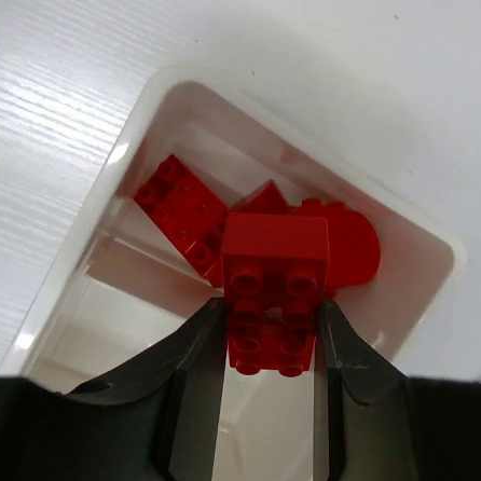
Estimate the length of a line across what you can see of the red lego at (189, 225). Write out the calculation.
True span ≈ 3.1 cm
Edges: (172, 241), (219, 199)
Span in pixels = √((219 - 172)² + (241 - 199)²) = 63 px
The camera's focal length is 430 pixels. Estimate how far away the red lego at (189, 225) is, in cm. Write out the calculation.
Distance from the camera = focal length · true span / span in pixels = 430 · 3.1 / 63 = 21.2 cm
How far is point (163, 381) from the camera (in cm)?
7.6
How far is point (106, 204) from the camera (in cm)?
14.0
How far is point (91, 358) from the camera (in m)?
0.247
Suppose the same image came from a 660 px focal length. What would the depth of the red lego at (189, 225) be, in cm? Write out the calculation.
Distance from the camera = focal length · true span / span in pixels = 660 · 3.1 / 63 = 32.5 cm
